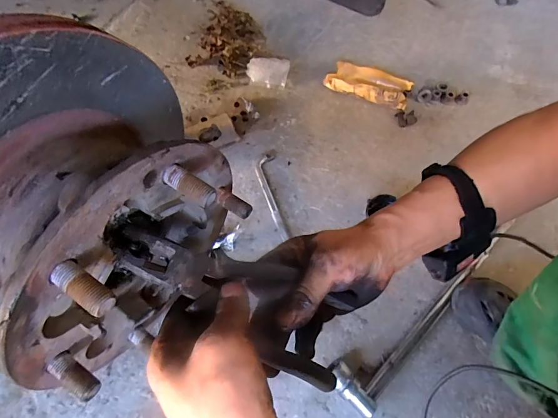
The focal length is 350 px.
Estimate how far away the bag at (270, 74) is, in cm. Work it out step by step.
Edge pixels: (245, 72), (288, 72)
True size ≈ 10.0 cm
Apparent size = 288 − 245 = 43 px
Depth = focal length × true size ÷ apparent size = 350 × 10.0 ÷ 43 = 81.4 cm
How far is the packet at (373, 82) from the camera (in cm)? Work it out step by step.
Edge pixels: (324, 77), (406, 102)
True size ≈ 19.4 cm
Apparent size = √((406 − 324)² + (102 − 77)²) = 86 px
Depth = focal length × true size ÷ apparent size = 350 × 19.4 ÷ 86 = 79.0 cm
